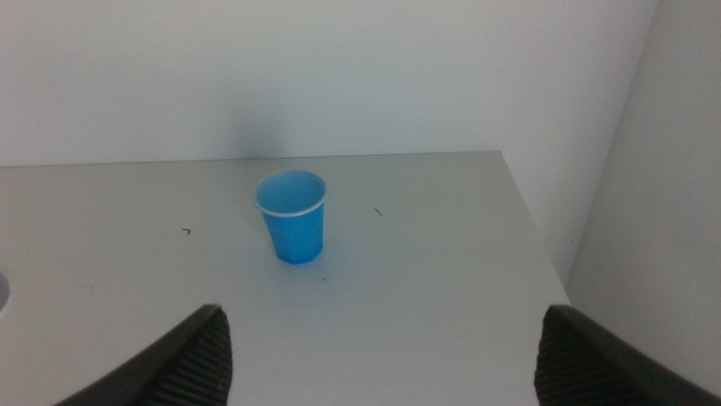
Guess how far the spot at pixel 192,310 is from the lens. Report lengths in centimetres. Approximately 48.3 cm.
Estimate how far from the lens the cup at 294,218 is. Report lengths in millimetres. Roughly 466 mm from the viewpoint.
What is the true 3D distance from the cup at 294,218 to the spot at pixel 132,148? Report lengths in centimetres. My estimate is 32.3 cm.
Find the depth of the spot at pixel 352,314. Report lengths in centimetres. Estimated at 47.1 cm.
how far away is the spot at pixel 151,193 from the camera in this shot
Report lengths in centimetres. It's 62.8 cm away.
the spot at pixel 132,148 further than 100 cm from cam no
